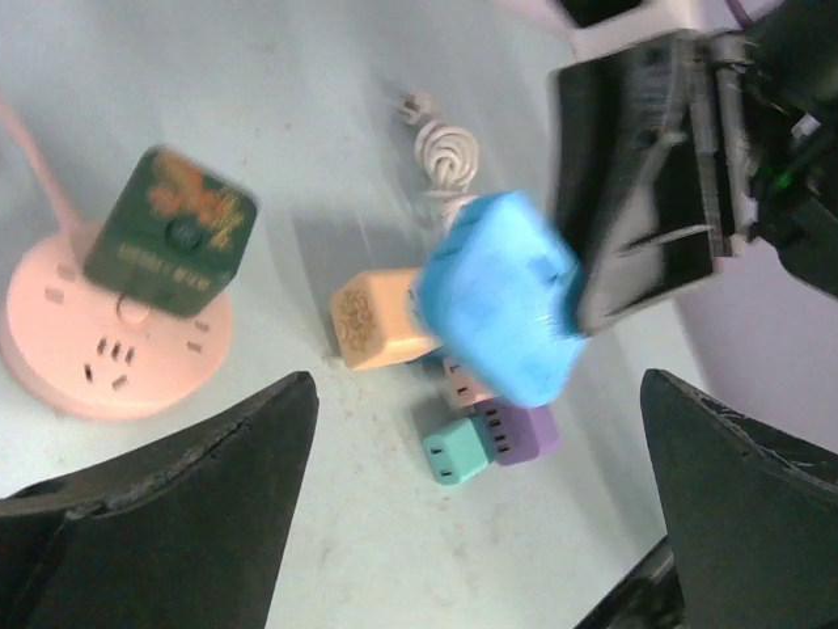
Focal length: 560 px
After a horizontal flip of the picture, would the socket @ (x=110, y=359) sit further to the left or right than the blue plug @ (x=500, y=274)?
right

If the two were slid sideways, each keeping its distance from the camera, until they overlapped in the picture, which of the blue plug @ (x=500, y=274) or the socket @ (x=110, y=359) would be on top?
the blue plug

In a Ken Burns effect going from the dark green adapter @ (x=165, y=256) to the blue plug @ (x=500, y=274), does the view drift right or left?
right

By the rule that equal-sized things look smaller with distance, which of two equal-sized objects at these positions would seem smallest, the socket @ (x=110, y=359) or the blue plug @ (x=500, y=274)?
the socket

